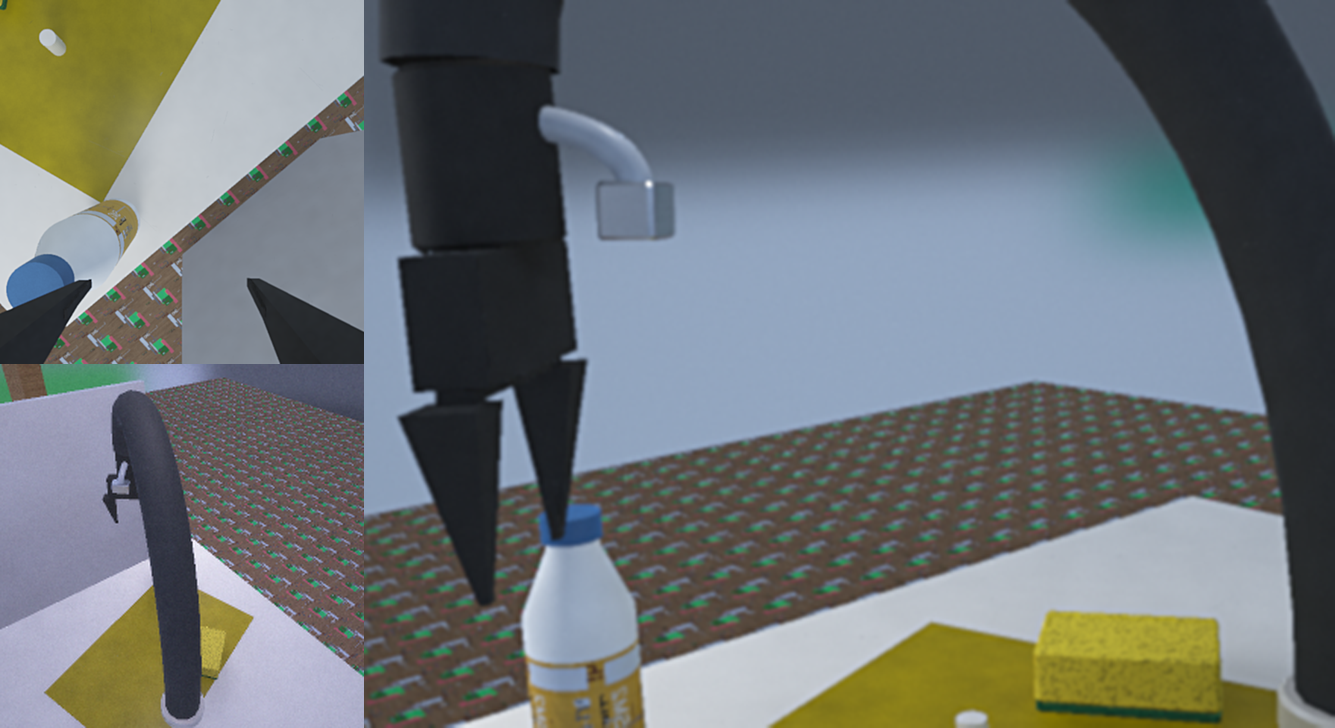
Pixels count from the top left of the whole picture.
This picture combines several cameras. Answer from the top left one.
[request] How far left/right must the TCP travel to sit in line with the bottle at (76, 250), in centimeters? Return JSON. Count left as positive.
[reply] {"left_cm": 5.8}
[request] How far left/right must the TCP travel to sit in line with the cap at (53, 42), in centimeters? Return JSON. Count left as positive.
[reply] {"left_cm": 12.6}
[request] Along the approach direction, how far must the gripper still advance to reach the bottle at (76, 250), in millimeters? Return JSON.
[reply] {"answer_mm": 20}
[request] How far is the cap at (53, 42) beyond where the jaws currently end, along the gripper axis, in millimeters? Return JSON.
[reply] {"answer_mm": 135}
